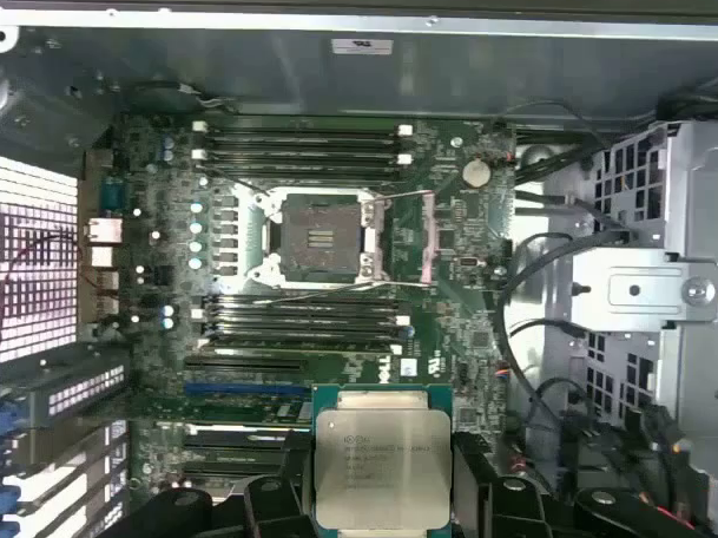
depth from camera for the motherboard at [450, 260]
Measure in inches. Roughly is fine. 14 in
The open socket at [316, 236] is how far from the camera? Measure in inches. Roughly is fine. 14 in
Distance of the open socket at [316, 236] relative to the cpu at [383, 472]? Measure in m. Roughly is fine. 0.23 m
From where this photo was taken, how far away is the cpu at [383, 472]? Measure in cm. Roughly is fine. 14 cm
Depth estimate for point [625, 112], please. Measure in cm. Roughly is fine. 33 cm
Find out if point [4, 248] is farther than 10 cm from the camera yes
